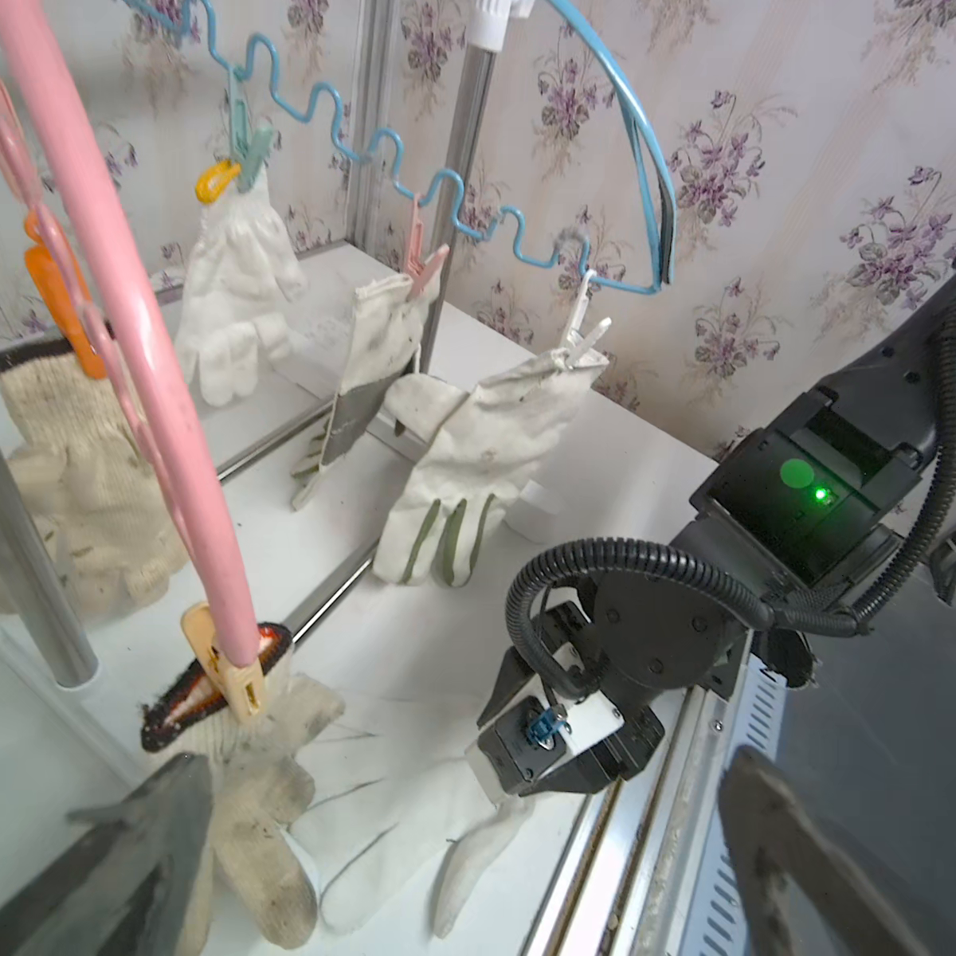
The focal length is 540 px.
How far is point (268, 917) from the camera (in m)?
0.286
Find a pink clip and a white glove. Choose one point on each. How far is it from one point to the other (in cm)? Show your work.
Pink clip: pixel (421, 270), depth ~ 41.9 cm
White glove: pixel (246, 276), depth ~ 48.7 cm
Difference across the image ~ 16.6 cm
Depth difference = 48.7 - 41.9 = 6.8 cm
Total distance = sqrt(difference across the image**2 + depth difference**2) = sqrt(16.6**2 + 6.8**2) = 17.9 cm
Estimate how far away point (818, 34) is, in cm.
57.2
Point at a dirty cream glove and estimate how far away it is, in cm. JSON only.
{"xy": [87, 483], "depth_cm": 30.1}
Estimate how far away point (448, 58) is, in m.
0.785
